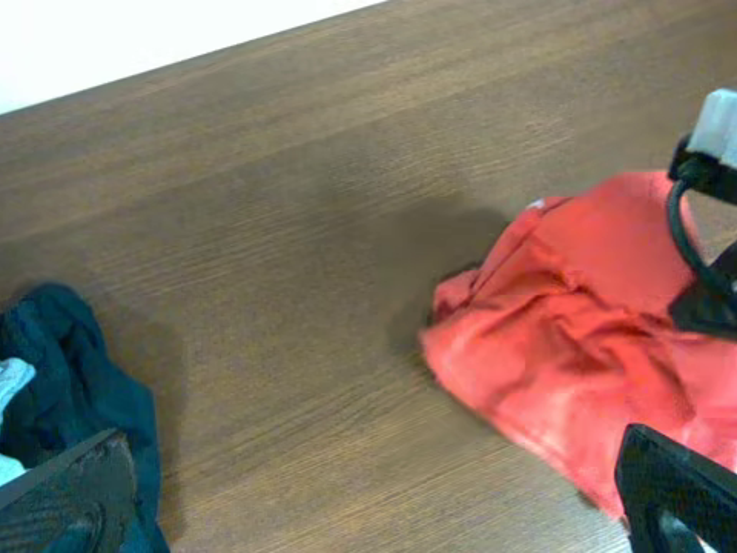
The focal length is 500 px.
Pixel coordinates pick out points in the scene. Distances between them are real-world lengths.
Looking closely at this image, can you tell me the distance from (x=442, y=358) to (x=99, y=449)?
0.345 m

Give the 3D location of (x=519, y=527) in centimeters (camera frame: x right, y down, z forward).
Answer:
(12.0, 20.0, 39.1)

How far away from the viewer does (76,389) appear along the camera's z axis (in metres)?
0.389

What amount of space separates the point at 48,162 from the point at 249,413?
32.3cm

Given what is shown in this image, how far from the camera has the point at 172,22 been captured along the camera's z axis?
497mm

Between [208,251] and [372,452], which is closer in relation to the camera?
[372,452]

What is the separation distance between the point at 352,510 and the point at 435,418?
98mm

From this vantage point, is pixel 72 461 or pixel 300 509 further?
pixel 300 509

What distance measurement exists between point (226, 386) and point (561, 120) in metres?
0.420

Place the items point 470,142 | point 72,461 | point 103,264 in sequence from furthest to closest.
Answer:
point 470,142
point 103,264
point 72,461

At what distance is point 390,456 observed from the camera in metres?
0.407

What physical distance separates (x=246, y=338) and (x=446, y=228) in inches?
8.24

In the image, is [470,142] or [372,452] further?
[470,142]

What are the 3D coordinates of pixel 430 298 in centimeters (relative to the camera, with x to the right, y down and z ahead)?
(5.7, 2.0, 45.1)

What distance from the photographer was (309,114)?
51.4 cm

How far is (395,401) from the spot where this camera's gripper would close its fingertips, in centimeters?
33.5

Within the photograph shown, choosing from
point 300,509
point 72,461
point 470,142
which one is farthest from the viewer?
point 470,142

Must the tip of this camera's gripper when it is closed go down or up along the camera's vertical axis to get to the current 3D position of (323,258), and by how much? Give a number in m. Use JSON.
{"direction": "up", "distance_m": 0.050}

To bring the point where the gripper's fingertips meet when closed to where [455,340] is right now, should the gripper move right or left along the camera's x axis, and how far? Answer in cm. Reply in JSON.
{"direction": "right", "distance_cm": 7.0}

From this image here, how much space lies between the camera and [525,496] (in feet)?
1.306

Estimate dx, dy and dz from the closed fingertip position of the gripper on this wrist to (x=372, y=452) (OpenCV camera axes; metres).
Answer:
(0.002, 0.110, 0.313)

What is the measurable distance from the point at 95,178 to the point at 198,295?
164mm

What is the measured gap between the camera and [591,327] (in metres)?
0.372

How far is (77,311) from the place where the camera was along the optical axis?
42.5cm

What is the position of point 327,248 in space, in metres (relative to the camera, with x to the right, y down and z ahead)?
(-0.037, -0.026, 0.466)

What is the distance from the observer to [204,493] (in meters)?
0.397

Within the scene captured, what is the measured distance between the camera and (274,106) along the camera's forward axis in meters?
0.518
